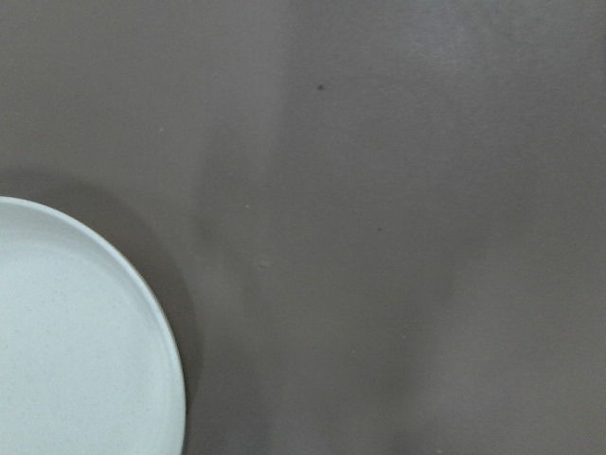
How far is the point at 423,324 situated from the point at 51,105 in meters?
0.23

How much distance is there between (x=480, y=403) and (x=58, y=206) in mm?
244

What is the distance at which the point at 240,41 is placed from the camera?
0.22 meters

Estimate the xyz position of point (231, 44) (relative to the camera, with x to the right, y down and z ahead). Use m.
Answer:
(-0.037, -0.092, 0.221)

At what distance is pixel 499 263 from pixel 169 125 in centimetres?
17.9

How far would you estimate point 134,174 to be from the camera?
0.763 feet

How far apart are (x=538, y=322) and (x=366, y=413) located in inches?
3.74

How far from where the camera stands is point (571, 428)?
0.688 ft

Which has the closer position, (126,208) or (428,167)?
(428,167)

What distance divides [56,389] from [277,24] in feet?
0.74

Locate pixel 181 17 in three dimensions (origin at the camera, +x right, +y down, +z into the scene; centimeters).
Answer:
(-6.3, -10.7, 22.4)

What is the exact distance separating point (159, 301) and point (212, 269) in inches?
1.38

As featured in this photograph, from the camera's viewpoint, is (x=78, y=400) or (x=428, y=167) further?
(x=78, y=400)

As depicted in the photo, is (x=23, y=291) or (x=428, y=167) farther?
(x=23, y=291)

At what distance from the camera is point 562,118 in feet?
0.66

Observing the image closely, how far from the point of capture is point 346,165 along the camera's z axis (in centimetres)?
21.7

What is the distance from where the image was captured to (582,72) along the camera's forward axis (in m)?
0.20

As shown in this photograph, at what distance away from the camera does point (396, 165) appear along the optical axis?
8.39 inches

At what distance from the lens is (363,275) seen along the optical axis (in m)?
0.22

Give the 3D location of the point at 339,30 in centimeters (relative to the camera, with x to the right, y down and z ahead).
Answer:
(1.7, -9.5, 21.3)

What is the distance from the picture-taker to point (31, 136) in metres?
0.24
